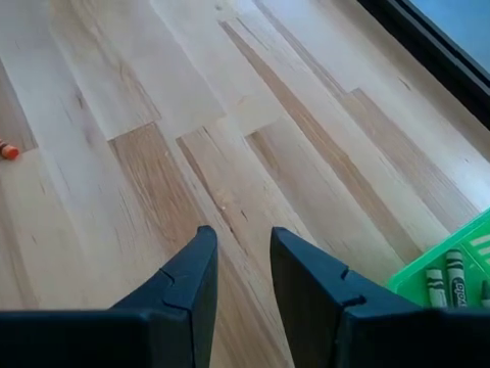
Before approaching the thin grey paper-wrapped crayon @ column 434, row 274, the arm must first move 129 mm to the right and 73 mm down.
Along the tool axis, the thin grey paper-wrapped crayon @ column 434, row 274 sits beyond the tool tip by 82 mm.
